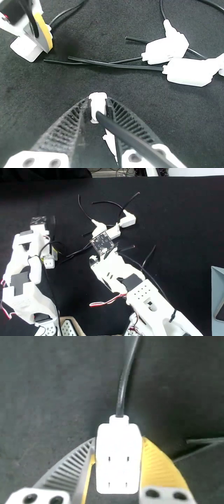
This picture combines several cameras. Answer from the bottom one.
[request] Quick one: is the outlet socket seen at (119, 455) under 1.2 cm wide?
[reply] No.
[request] So how long's the outlet socket seen at (119, 455)? I need it in cm. Digits only.
[reply] 5.0
[request] What is the distance between the camera and the outlet socket seen at (119, 455)? I need it in cm. Digits only.
[reply] 9.3
